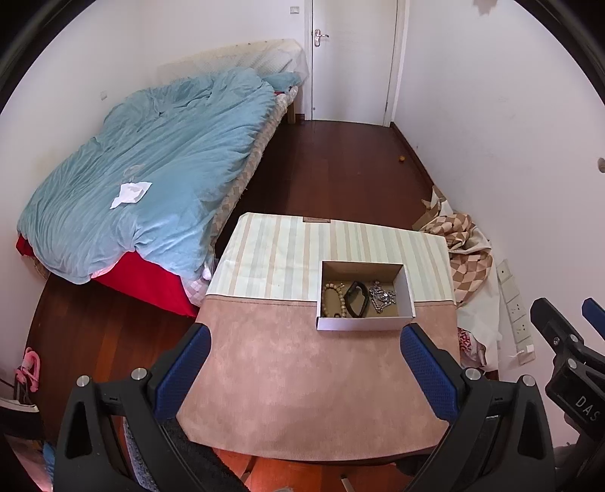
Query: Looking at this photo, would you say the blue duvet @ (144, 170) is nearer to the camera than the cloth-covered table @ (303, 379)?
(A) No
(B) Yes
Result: A
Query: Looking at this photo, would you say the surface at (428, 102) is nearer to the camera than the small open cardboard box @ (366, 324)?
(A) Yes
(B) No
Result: B
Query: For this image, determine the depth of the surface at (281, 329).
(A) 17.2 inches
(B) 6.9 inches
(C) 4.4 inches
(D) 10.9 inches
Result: A
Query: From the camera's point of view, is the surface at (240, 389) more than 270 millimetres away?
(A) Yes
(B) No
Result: A
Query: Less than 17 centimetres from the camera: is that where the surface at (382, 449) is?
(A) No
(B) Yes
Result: A
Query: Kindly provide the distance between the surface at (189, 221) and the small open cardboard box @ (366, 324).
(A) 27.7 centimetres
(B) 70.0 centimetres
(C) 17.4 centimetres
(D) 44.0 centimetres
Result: D
